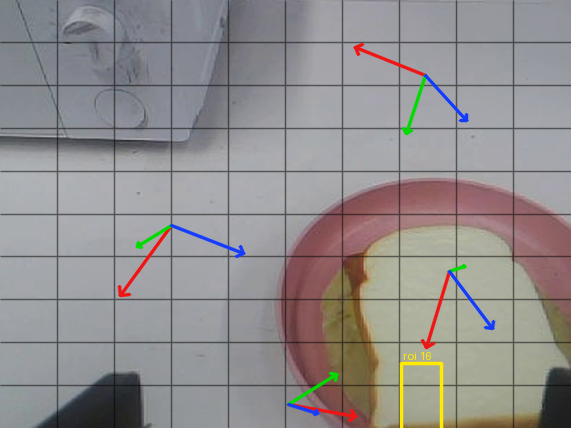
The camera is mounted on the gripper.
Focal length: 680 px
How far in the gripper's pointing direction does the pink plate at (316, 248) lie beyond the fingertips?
313 mm.
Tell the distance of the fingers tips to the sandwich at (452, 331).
255 mm.
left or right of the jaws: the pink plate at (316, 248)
Left.
